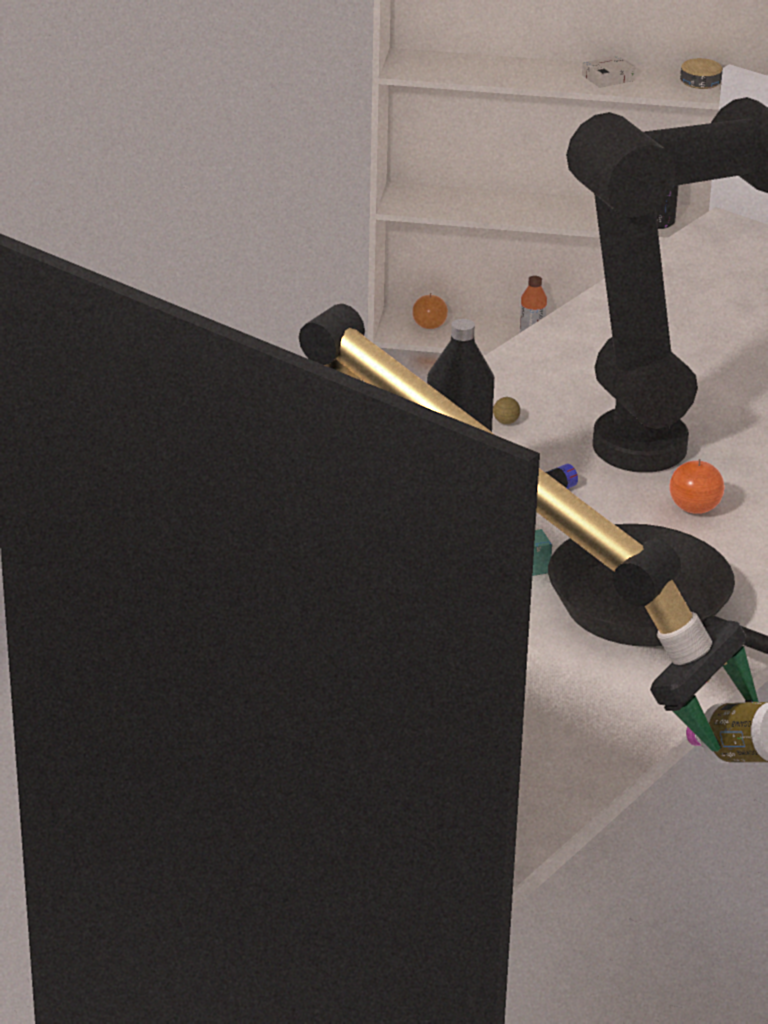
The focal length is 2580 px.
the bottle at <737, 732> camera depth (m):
2.9
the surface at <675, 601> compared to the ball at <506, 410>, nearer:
surface at <675, 601>
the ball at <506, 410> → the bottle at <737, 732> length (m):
0.9
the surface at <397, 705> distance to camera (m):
2.8
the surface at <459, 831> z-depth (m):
2.8
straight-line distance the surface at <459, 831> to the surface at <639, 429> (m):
0.9
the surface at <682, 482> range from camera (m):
3.5
